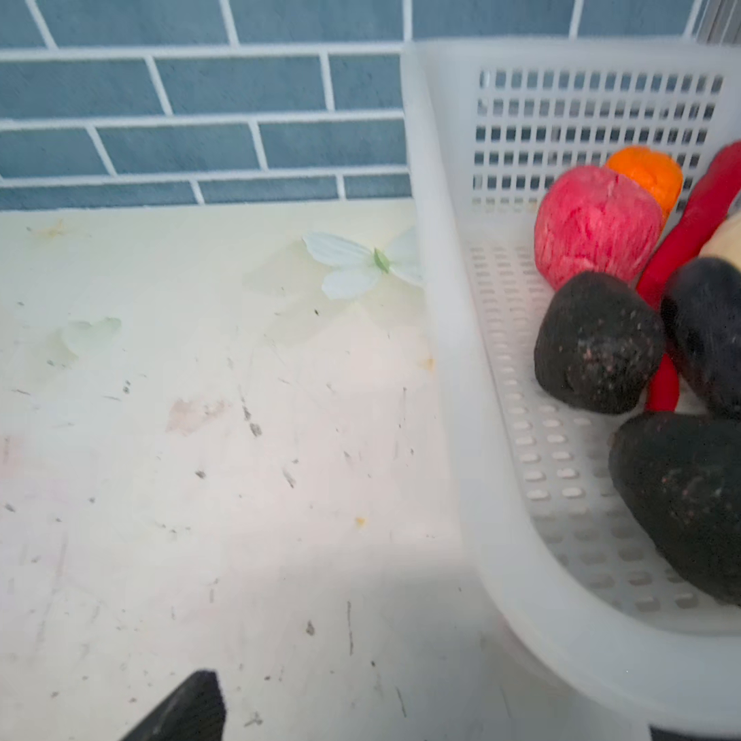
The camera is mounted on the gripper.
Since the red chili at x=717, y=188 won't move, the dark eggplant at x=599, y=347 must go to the right in the image to meet it.
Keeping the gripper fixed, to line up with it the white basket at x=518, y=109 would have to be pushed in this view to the left.
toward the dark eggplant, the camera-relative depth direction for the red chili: closer
